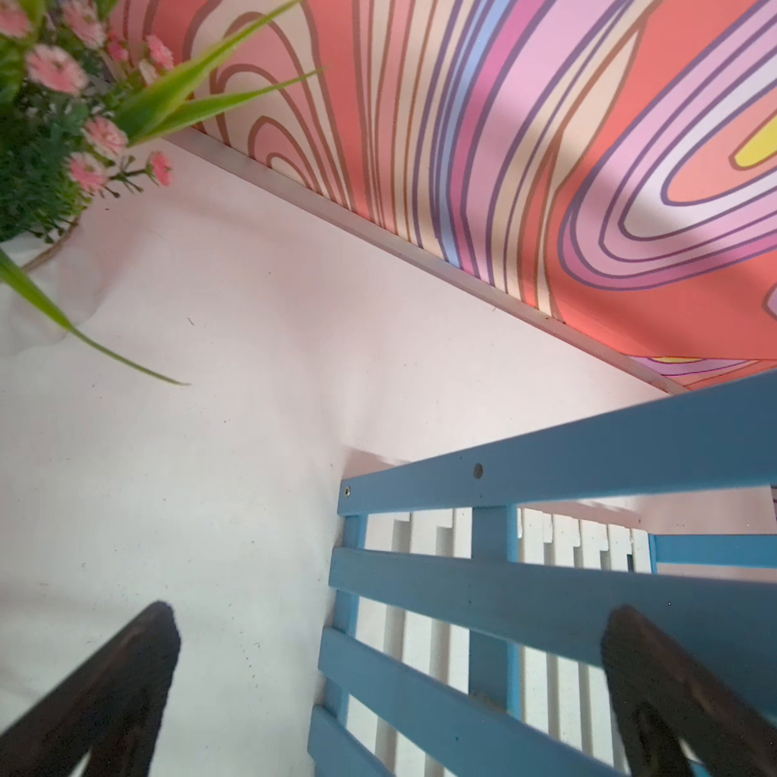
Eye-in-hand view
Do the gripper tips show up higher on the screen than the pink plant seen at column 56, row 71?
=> no
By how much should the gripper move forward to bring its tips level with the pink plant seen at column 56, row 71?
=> 5.6 centimetres
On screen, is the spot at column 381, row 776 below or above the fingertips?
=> below
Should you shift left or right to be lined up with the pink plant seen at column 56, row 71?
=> left
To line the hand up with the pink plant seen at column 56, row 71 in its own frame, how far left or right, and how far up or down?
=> 7.5 centimetres to the left, 10.3 centimetres up
